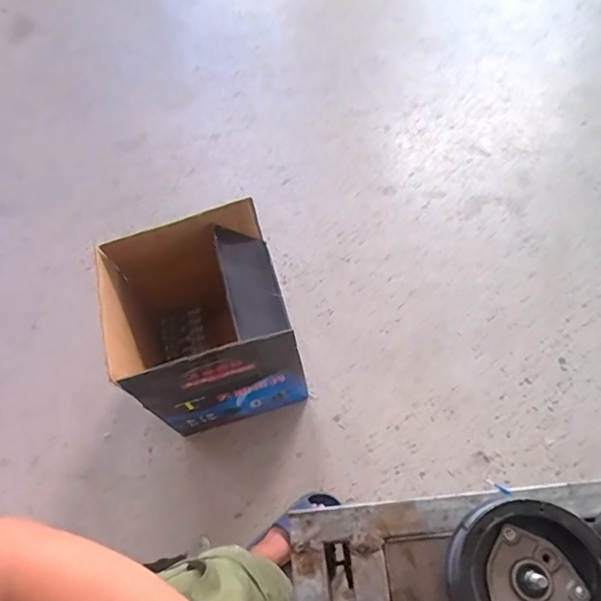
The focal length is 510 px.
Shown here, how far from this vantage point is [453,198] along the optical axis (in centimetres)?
177.4

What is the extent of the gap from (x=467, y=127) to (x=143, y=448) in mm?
1591

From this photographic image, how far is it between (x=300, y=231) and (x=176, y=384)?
78.0cm

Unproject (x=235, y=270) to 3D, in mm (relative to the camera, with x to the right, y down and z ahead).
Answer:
(-157, -74, 1240)

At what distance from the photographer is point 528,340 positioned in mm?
1487

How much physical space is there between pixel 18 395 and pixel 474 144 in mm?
1749

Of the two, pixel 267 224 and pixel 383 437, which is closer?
pixel 383 437

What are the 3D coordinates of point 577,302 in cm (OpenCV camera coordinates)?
(83.2, 0.7, 154.3)

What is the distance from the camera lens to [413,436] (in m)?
1.372

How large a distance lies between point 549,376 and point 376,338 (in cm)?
48.7

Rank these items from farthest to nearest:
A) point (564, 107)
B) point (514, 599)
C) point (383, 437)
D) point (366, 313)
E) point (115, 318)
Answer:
point (564, 107)
point (366, 313)
point (383, 437)
point (115, 318)
point (514, 599)

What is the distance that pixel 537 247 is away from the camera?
163.8 cm

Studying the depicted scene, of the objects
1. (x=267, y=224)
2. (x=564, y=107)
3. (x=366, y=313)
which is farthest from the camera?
(x=564, y=107)

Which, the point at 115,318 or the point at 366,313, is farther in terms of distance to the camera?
the point at 366,313

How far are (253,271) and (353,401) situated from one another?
48.2cm

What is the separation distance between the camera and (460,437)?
4.488 ft

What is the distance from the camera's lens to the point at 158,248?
121.1 centimetres

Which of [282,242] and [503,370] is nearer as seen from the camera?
[503,370]

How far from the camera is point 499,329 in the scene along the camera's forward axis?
150.0 centimetres

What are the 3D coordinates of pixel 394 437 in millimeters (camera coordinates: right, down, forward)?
(250, 365, 1364)

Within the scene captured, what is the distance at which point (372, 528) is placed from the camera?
21.53 inches

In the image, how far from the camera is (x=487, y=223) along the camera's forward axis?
170.2 cm

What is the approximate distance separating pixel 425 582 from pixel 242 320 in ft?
2.584
